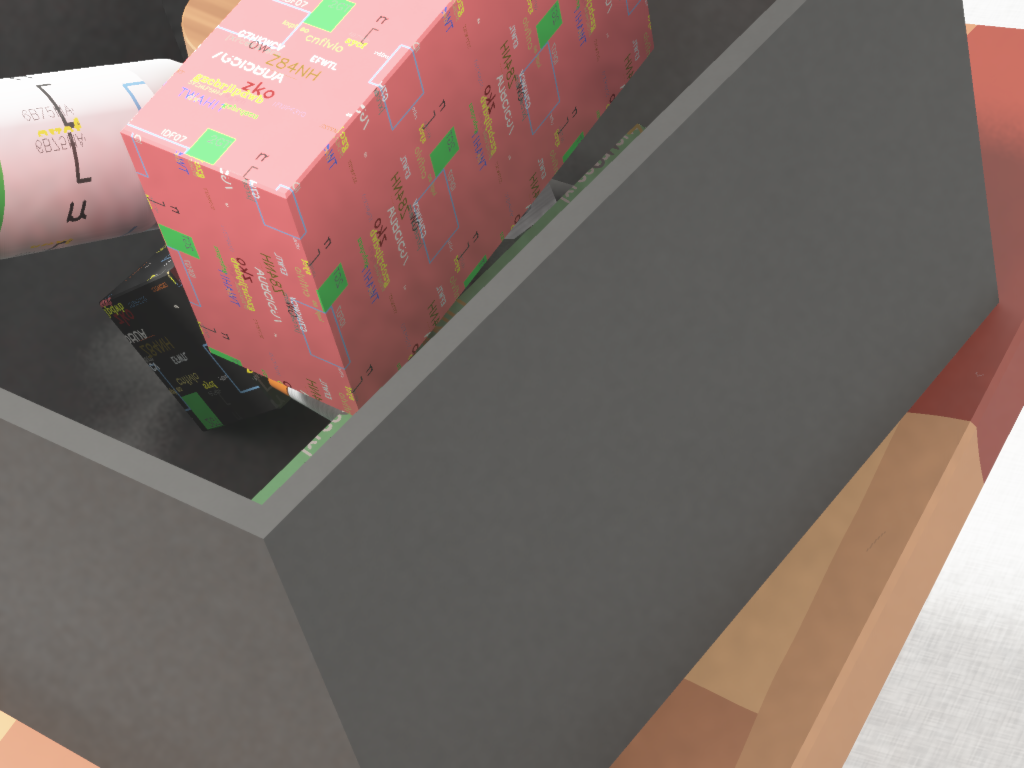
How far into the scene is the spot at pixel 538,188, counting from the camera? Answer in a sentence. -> The camera is separated from the spot at pixel 538,188 by 731 millimeters.
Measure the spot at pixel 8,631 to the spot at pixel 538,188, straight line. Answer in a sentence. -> The real-world distance between the spot at pixel 8,631 and the spot at pixel 538,188 is approximately 209 millimeters.
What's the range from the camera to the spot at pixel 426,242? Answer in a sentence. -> The camera is separated from the spot at pixel 426,242 by 684 millimeters.
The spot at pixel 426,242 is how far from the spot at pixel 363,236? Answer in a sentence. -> Taking depth into account, the spot at pixel 363,236 and the spot at pixel 426,242 are 35 millimeters apart.
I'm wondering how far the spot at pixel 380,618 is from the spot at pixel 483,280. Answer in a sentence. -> Going straight from the spot at pixel 483,280 to the spot at pixel 380,618 covers 169 millimeters.
